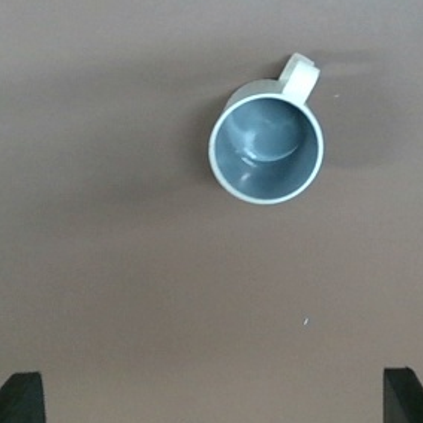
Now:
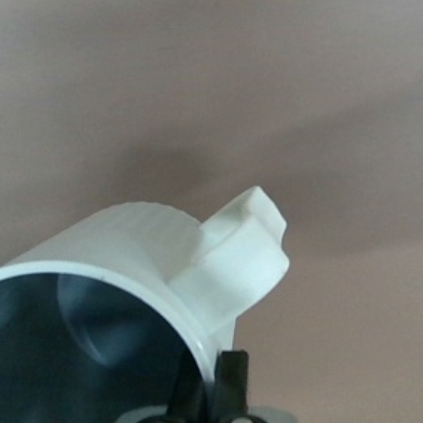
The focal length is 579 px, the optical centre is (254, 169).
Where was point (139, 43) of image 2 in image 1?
[105, 12]
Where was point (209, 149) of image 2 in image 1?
[143, 81]
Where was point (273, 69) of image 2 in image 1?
[184, 33]
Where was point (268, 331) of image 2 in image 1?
[175, 209]
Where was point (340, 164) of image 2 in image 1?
[222, 95]
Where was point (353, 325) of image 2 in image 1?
[230, 206]
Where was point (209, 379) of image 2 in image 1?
on the gripper
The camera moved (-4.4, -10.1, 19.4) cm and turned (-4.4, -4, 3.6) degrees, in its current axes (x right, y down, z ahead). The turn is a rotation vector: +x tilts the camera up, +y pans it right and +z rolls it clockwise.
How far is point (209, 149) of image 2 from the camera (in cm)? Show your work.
Same point in image 1: (143, 81)
Lens distortion: small
With the camera's turn undone = (143, 81) rotated by (4.4, 4, -3.6) degrees = (176, 42)
Disparity in y = 42 - 149 = -107 px
Pixels from centre = 42 - 169 = -127 px
Depth = (focal length * move down - pixels from centre * move ahead) / disparity = (579 * (-10.1) - (-127) * 19.4) / (-107) = (-5847.9 - (-2463.8)) / (-107) = -3384.1 / (-107) = 31.6 cm
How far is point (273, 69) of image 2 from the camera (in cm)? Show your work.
Same point in image 1: (184, 33)
Lens distortion: small
With the camera's turn undone = (184, 33) rotated by (4.4, 4, -3.6) degrees = (214, -10)
Disparity in y = -10 - 69 = -79 px
Pixels from centre = -10 - 169 = -179 px
Depth = (focal length * move down - pixels from centre * move ahead) / disparity = (579 * (-10.1) - (-179) * 19.4) / (-79) = (-5847.9 - (-3472.6)) / (-79) = -2375.3 / (-79) = 30.1 cm
